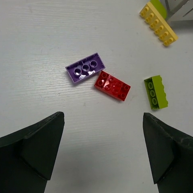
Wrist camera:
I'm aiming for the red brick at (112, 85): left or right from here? I'd say right.
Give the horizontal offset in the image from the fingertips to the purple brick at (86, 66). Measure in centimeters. 3.5 cm to the left.
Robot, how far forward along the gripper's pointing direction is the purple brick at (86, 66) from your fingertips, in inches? 5.5 in or so.
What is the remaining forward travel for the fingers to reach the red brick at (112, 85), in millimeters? Roughly 119 mm ahead of the tips.
